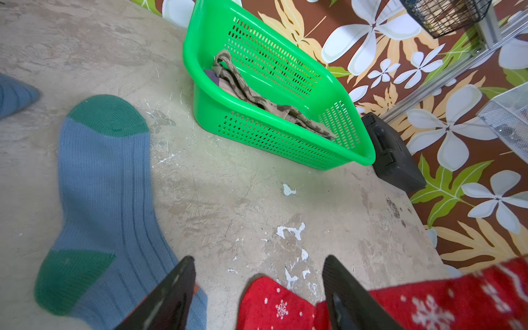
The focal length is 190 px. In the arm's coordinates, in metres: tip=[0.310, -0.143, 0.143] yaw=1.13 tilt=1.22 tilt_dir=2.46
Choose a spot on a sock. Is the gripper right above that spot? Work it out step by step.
Sock: at (110, 257)
Going straight down, the gripper lands at: (190, 293)
Error right in the image ~ -0.074 m
Error up in the image ~ 0.019 m
Image right, in the arm's axes = (cos(yaw), sin(yaw)) = (cos(1.13), sin(1.13)) = (0.427, 0.904)
Image up, in the arm's axes = (-sin(yaw), cos(yaw)) = (-0.904, 0.427)
Move = error right * image right + error up * image up = -0.074 * (0.427, 0.904) + 0.019 * (-0.904, 0.427) = (-0.049, -0.059) m
Goal = tip + move = (0.310, -0.143) + (-0.049, -0.059) = (0.261, -0.202) m
Distance to move = sqrt((-0.049)**2 + (-0.059)**2) = 0.077 m
Lined up (within 0.02 m)? 0.077 >= 0.02, so no
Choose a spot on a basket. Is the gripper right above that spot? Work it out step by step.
Basket: at (277, 69)
Going straight down, the gripper lands at: (190, 293)
Error right in the image ~ 0.086 m
Error up in the image ~ 0.403 m
Image right, in the arm's axes = (cos(yaw), sin(yaw)) = (cos(1.13), sin(1.13)) = (0.427, 0.904)
Image up, in the arm's axes = (-sin(yaw), cos(yaw)) = (-0.904, 0.427)
Move = error right * image right + error up * image up = 0.086 * (0.427, 0.904) + 0.403 * (-0.904, 0.427) = (-0.328, 0.250) m
Goal = tip + move = (0.310, -0.143) + (-0.328, 0.250) = (-0.018, 0.107) m
Distance to move = sqrt((-0.328)**2 + 0.250**2) = 0.412 m
Lined up (within 0.02 m)? 0.412 >= 0.02, so no
